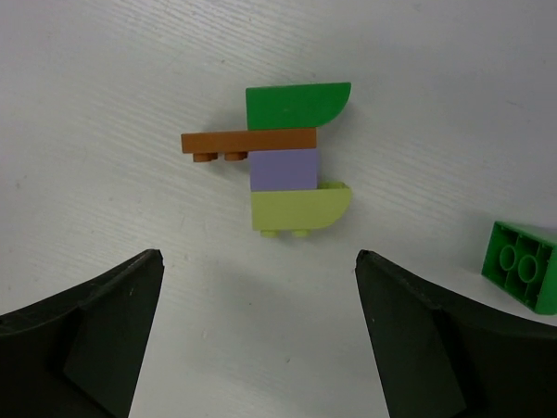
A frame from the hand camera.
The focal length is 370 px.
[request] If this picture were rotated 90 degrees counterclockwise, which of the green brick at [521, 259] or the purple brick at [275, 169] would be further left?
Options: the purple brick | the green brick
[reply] the purple brick
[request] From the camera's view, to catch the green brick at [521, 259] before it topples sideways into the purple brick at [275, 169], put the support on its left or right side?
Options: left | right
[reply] left
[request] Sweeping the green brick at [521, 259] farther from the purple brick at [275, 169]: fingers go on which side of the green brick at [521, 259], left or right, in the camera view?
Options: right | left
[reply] left
